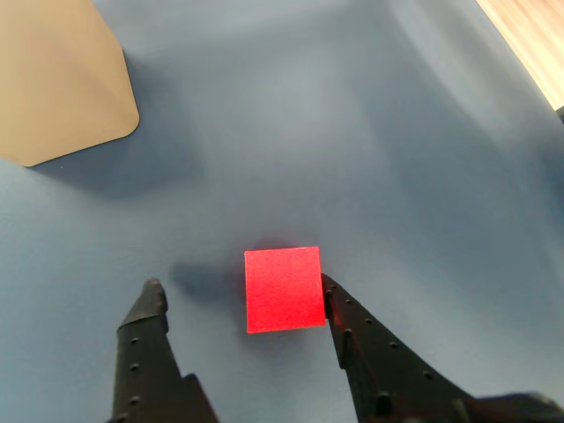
**Question:** How far into the scene is pixel column 298, row 398, counting from the camera? Give it in cm. Leave out the unit.
**Answer:** 12.7

**Question:** I'd like to know the distance between pixel column 425, row 263 and pixel column 386, row 230. Give it in cm. Leave out the unit.
**Answer:** 3.3

**Question:** Is pixel column 330, row 270 or is pixel column 275, row 66 the farther one from the camera?
**Answer:** pixel column 275, row 66

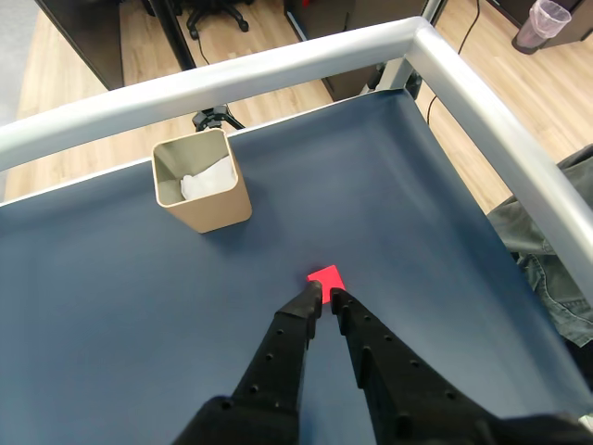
**Question:** How far into the scene is pixel column 357, row 291, counting from the camera? Give it in cm. Leave out the unit.
**Answer:** 21.3

